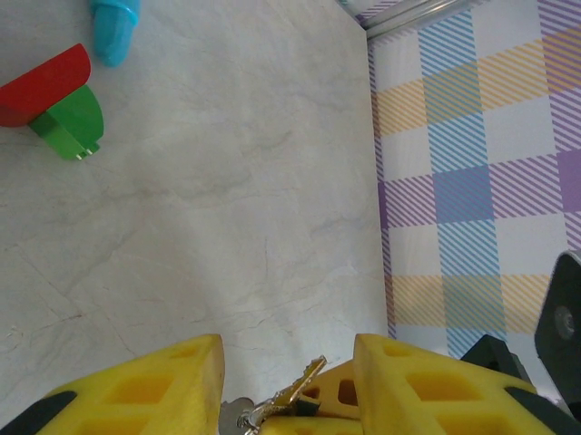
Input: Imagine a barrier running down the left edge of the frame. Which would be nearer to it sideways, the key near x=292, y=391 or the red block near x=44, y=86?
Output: the red block
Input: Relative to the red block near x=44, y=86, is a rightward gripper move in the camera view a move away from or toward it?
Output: away from
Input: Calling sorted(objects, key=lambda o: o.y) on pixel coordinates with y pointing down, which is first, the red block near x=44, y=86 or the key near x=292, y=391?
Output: the red block
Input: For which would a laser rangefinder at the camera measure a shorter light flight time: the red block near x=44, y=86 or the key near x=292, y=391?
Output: the key
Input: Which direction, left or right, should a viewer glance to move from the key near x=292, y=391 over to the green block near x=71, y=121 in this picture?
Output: left
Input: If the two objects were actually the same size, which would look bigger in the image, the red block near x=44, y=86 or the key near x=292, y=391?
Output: the key
